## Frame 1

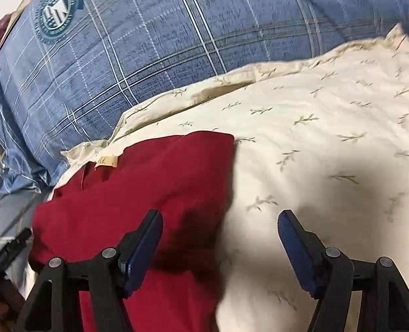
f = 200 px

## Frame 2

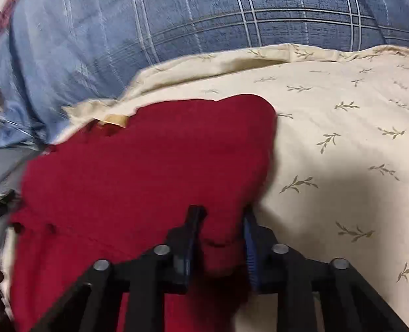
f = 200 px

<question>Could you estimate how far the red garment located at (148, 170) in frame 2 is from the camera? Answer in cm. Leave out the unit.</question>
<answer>15.3</answer>
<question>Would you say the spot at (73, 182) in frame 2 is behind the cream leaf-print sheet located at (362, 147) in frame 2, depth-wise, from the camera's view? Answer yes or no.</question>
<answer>Yes</answer>
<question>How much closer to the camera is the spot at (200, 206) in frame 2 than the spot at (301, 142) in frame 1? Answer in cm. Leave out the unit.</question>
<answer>5.9</answer>
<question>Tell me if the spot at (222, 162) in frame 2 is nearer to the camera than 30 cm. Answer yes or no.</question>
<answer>Yes</answer>
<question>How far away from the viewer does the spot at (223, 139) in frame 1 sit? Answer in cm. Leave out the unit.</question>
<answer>19.5</answer>
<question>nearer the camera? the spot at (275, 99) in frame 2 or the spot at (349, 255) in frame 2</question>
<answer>spot at (349, 255) in frame 2</answer>
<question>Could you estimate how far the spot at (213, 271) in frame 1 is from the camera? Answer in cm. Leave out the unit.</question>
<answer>14.1</answer>
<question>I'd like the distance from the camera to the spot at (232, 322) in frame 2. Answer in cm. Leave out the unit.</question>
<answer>9.5</answer>
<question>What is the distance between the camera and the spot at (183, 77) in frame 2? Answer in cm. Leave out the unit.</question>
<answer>27.0</answer>
